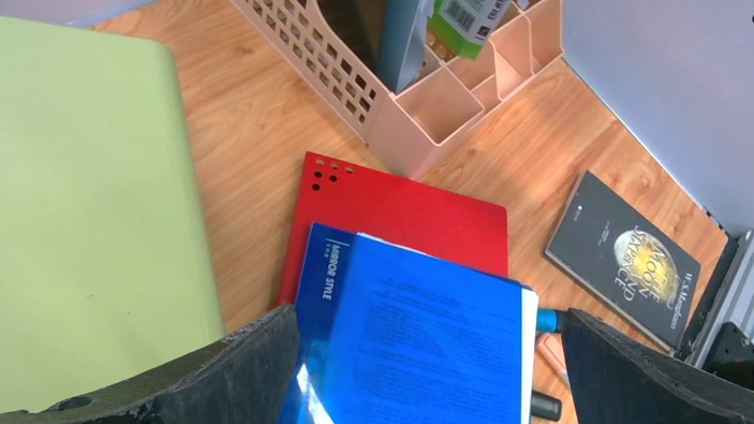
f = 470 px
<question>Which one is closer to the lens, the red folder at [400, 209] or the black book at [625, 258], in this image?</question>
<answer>red folder</answer>
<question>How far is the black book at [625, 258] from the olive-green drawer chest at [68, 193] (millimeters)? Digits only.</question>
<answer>566</answer>
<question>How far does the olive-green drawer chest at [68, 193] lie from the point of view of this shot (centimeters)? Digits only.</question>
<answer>22.0</answer>
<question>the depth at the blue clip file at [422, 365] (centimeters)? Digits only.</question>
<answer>43.4</answer>
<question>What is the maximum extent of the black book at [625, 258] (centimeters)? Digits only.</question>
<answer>22.0</answer>
